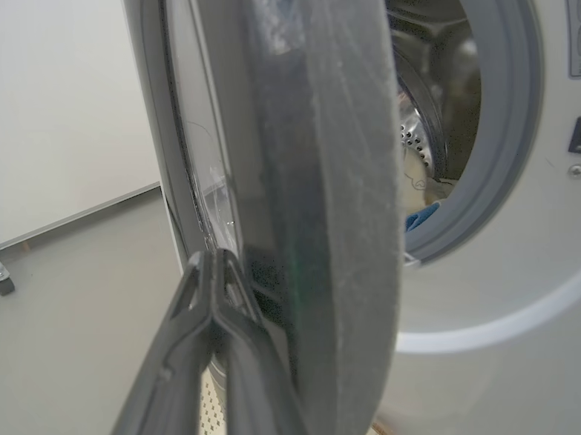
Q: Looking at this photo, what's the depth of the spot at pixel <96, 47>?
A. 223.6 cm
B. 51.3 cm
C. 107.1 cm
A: C
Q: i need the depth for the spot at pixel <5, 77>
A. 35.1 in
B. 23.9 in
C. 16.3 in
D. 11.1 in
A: A
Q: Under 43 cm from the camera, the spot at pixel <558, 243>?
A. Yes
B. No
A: A
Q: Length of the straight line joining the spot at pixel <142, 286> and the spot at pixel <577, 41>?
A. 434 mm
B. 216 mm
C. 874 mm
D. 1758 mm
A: C
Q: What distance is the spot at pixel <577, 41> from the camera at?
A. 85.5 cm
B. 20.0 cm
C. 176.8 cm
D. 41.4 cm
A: B
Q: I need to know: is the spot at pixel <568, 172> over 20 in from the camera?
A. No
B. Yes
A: A
